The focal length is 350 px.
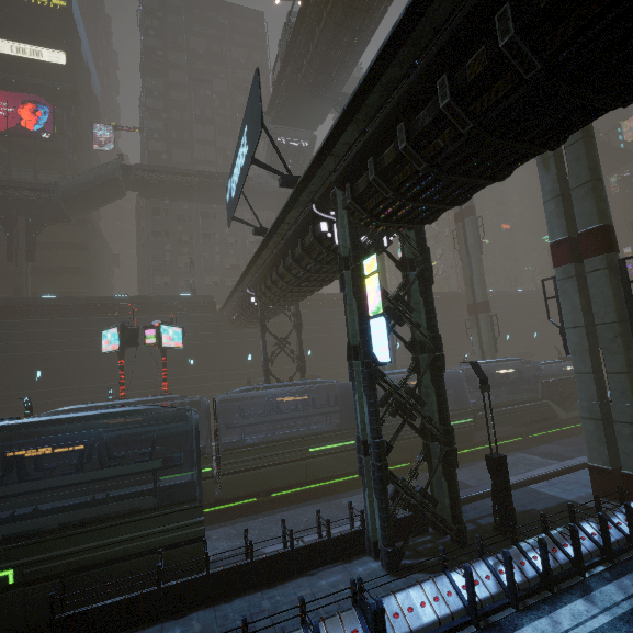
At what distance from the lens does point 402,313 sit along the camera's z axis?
11.3 meters

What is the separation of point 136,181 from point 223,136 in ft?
64.6

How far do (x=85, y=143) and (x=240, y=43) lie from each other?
90.8 feet

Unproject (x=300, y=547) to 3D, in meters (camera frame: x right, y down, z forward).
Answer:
(-0.49, 6.92, 10.41)

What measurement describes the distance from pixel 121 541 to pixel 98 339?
2626 centimetres

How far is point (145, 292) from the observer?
46758mm

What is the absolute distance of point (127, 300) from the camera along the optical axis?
33.5m

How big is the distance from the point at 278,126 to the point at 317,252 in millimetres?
27812

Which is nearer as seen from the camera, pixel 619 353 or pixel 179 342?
pixel 619 353

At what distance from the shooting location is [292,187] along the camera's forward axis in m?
12.2

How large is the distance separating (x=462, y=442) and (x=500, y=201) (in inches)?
2357

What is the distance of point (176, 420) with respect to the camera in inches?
1297

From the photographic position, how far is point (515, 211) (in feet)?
261

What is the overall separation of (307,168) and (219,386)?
91.9 ft

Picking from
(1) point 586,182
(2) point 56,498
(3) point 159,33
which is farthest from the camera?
(3) point 159,33

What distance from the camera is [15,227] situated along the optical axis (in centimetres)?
3306

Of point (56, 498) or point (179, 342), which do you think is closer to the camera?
point (56, 498)

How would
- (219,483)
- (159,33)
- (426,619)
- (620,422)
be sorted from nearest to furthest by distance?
1. (426,619)
2. (620,422)
3. (219,483)
4. (159,33)

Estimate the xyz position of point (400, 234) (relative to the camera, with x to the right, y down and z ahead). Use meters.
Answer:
(2.85, -2.77, 11.86)

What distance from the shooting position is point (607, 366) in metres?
13.1

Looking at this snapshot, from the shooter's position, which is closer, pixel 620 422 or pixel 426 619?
pixel 426 619

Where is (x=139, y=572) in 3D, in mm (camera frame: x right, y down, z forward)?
(-5029, 7284, 9912)

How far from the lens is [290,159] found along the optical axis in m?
36.4
